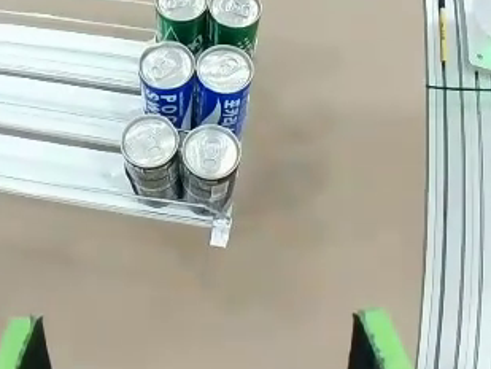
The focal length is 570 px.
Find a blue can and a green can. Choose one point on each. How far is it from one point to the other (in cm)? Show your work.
Blue can: at (169, 62), depth: about 51.4 cm
Green can: at (235, 7), depth: about 54.4 cm
Gap in the image plane: about 8.6 cm
Depth gap = 54.4 - 51.4 = 3.0 cm
Total distance = sqrt(gap in the image plane^2 + depth gap^2) = sqrt(8.6^2 + 3.0^2) = 9.1 cm
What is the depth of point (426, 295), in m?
0.707
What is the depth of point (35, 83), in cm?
65.9
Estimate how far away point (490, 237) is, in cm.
74.1
